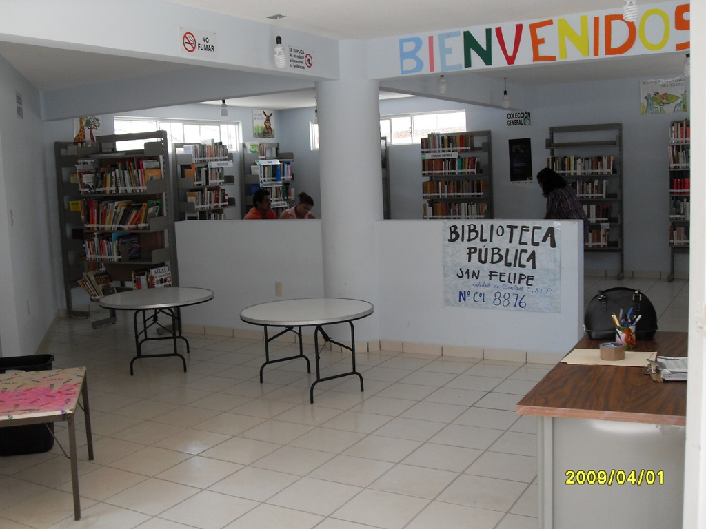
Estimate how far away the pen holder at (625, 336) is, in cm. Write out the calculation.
Edges: (627, 326), (627, 350)
Physical size ~ 9.2 cm
Size in the image = 350 - 326 = 24 px
Focal length ~ 760 px
Depth = focal length * physical size / size in the image = 760 * 9.2 / 24 = 291.3 cm
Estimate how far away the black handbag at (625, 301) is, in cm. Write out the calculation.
Edges: (584, 315), (656, 315)
Physical size ~ 30.1 cm
Size in the image = 656 - 584 = 72 px
Depth = focal length * physical size / size in the image = 760 * 30.1 / 72 = 317.7 cm
